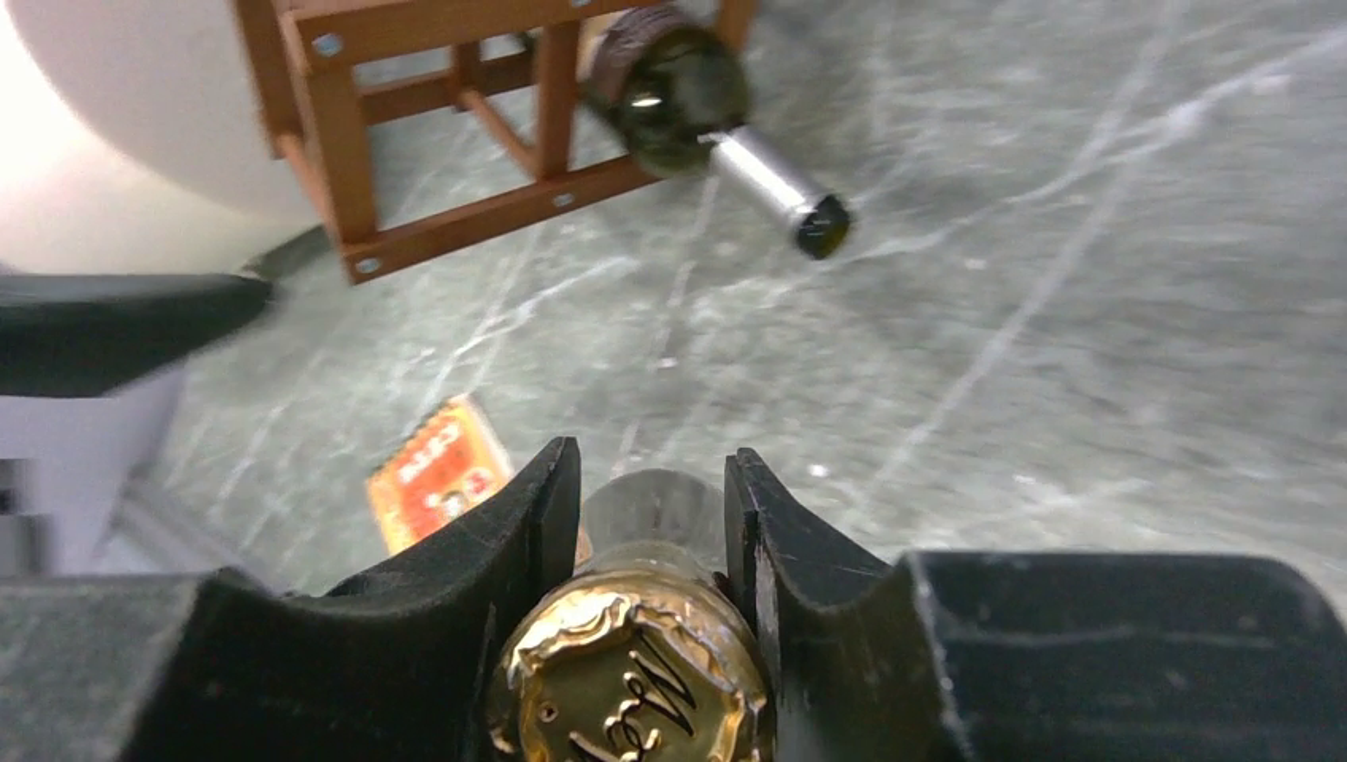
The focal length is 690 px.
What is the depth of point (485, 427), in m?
0.469
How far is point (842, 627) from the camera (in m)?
0.044
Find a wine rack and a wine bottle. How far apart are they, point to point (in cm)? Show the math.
Wine rack: pixel (310, 38), depth ≈ 24.0 cm
Wine bottle: pixel (661, 72), depth ≈ 32.8 cm
Offset across the image ≈ 12.3 cm
Depth offset = 32.8 - 24.0 = 8.8 cm
Total distance = √(offset across the image² + depth offset²) = √(12.3² + 8.8²) = 15.1 cm
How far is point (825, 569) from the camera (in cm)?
8.0
